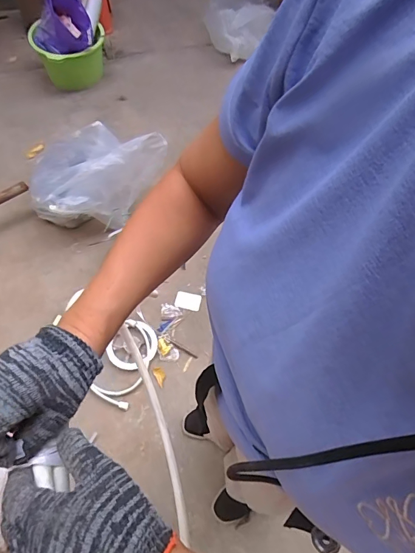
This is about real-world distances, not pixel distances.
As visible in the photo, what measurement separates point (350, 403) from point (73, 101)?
203.5 cm

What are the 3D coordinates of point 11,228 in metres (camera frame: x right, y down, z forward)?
(-0.744, -0.183, 1.453)

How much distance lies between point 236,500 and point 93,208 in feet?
3.441

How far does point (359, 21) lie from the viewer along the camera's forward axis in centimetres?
18.7

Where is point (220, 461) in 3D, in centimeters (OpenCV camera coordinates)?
(4.0, 55.7, 115.8)

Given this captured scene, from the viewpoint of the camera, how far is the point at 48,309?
1318 millimetres

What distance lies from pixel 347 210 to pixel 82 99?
6.587 feet

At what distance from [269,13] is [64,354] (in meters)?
2.436

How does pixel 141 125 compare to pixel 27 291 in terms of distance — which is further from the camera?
pixel 141 125

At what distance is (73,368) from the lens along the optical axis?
0.318m

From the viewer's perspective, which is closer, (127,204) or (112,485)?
(112,485)

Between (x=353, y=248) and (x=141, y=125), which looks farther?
(x=141, y=125)

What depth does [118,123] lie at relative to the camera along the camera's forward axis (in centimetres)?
180.0

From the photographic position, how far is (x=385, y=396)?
0.613 ft

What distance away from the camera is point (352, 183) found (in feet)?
0.639

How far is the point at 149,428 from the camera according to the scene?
1.190 m

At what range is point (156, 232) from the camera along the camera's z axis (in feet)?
1.254

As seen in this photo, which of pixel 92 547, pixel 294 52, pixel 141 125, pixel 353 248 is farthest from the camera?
pixel 141 125

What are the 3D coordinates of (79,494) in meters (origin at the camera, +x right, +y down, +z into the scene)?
(-0.093, 0.157, 0.277)

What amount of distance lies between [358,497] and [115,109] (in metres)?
1.994

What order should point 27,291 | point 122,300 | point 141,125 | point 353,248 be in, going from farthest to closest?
point 141,125, point 27,291, point 122,300, point 353,248

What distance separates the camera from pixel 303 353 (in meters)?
0.222

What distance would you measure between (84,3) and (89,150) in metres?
0.943
